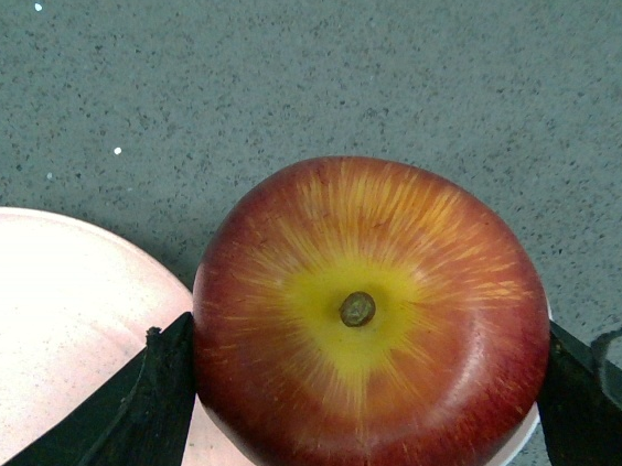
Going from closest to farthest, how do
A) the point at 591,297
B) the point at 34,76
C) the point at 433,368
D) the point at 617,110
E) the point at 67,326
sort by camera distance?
the point at 433,368
the point at 67,326
the point at 591,297
the point at 34,76
the point at 617,110

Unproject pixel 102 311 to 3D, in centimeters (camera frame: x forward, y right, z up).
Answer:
(19.2, -9.1, -3.4)

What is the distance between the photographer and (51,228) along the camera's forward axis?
0.599 ft

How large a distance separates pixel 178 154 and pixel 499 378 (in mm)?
197

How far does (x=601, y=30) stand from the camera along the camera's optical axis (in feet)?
0.948

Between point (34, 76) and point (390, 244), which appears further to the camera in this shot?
point (34, 76)

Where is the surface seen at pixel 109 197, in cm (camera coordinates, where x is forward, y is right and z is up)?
(22.0, -10.0, 1.7)

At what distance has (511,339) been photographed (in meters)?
0.079

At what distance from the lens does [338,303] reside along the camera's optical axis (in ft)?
0.272

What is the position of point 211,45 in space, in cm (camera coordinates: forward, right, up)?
(25.9, -5.8, 10.8)

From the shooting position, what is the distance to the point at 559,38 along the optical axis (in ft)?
0.930

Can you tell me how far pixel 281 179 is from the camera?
0.305 feet

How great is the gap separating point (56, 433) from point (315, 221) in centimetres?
5.4

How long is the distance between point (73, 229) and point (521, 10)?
0.297m

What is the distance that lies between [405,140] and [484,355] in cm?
18.6

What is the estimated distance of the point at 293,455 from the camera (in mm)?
78

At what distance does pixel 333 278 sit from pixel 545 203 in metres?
0.200

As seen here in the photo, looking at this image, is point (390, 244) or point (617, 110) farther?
point (617, 110)

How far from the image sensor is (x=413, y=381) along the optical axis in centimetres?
7.7

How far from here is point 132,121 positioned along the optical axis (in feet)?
0.777

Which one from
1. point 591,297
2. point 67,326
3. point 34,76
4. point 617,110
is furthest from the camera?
point 617,110

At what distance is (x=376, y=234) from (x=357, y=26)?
0.229 meters

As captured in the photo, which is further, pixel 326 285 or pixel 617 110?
pixel 617 110
